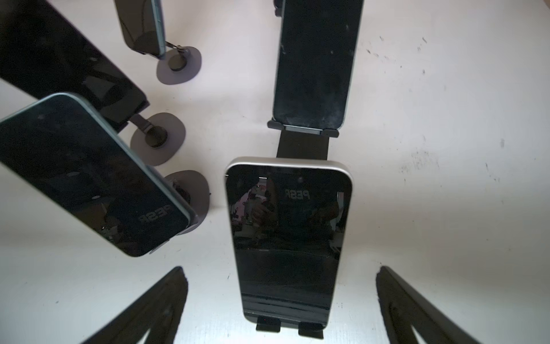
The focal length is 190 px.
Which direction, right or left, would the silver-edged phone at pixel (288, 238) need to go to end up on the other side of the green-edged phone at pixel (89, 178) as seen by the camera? left
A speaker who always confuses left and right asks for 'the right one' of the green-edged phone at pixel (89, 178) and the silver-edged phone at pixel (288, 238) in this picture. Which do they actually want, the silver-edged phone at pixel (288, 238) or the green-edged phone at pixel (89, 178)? the green-edged phone
